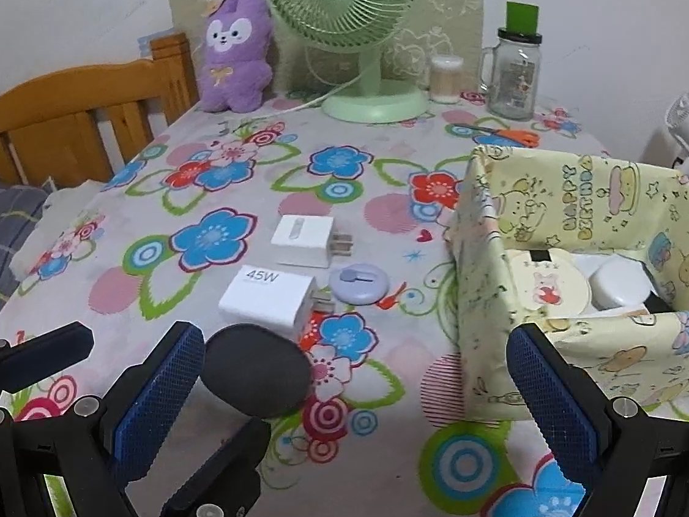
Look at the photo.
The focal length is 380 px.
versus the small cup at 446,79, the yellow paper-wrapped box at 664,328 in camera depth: closer
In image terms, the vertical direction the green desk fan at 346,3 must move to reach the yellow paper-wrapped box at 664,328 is down.
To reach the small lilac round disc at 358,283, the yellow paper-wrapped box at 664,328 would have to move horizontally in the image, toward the left.
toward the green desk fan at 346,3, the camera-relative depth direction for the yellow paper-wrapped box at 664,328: farther
